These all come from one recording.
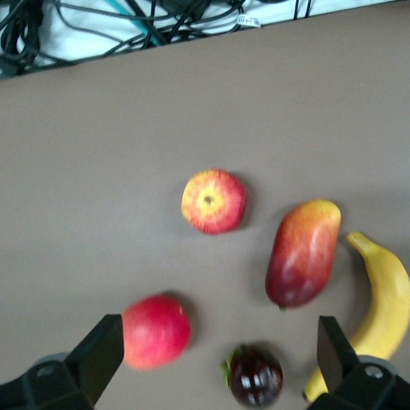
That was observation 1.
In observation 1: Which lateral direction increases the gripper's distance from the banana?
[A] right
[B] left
[B]
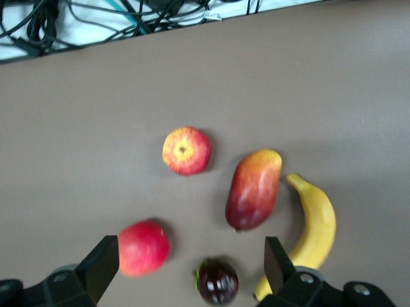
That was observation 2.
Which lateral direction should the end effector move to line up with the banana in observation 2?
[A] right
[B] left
[A]
